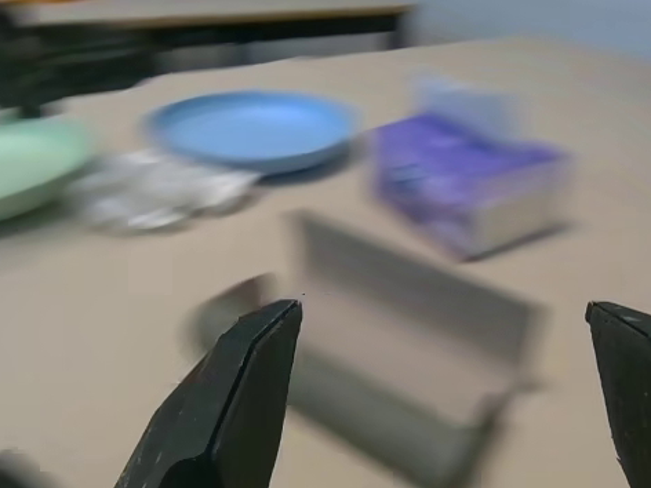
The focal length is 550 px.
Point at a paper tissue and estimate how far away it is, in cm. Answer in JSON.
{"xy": [483, 189], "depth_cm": 35.6}
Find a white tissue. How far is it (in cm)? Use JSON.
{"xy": [139, 190], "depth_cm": 37.4}
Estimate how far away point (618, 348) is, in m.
0.107
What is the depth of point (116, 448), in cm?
22.5
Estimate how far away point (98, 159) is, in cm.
46.3
